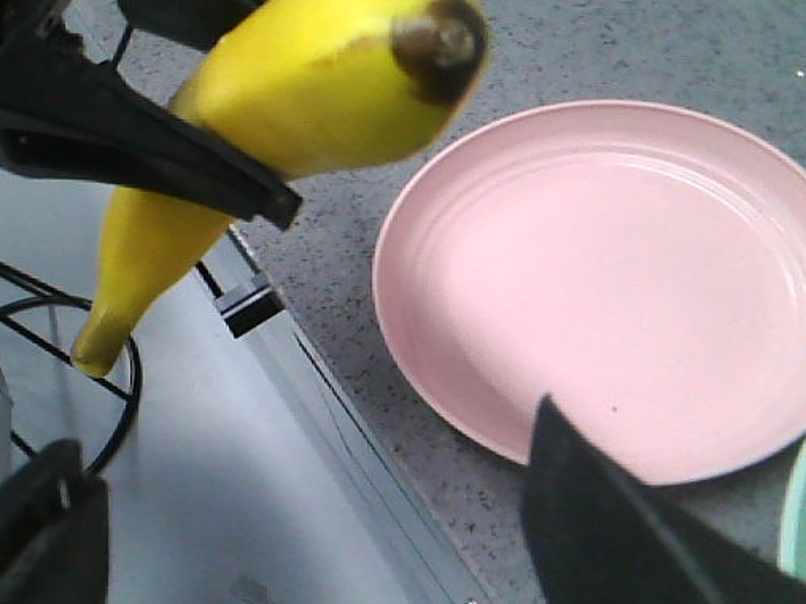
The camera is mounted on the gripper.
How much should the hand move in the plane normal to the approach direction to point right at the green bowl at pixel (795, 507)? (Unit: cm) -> 12.6 cm right; 5.7 cm down
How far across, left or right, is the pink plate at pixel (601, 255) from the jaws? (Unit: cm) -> 13.9 cm right
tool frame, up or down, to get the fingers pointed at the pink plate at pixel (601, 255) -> down
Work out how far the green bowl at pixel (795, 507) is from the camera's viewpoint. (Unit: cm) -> about 20.4 cm
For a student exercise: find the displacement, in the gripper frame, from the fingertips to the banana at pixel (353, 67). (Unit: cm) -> 0.7 cm right; 5.7 cm up; 3.8 cm forward
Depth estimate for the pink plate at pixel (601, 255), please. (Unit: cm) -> about 36.7 cm
